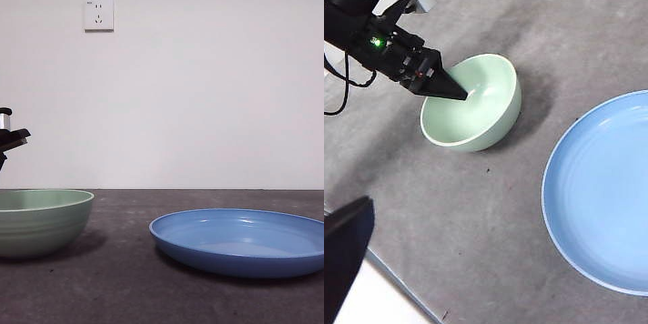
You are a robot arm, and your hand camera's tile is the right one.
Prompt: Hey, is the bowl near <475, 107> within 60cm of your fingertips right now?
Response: yes

